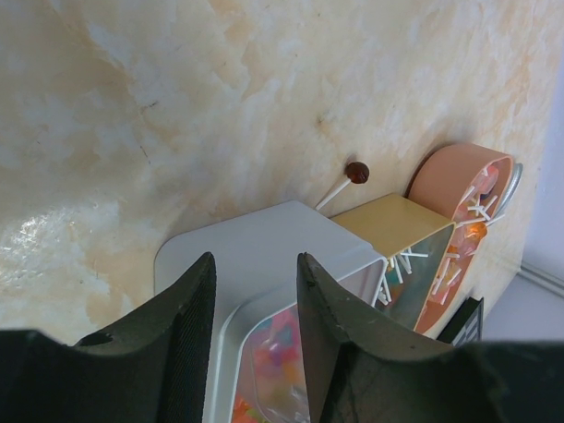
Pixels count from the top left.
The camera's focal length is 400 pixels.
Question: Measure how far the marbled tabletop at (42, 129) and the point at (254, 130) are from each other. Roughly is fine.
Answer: 92mm

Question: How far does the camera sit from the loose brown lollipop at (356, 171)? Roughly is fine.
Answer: 254mm

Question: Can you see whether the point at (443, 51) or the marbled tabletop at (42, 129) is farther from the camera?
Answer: the point at (443, 51)

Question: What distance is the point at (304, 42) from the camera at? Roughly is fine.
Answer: 187mm

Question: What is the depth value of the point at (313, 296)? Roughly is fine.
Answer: 102mm

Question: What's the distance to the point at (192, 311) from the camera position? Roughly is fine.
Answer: 92mm

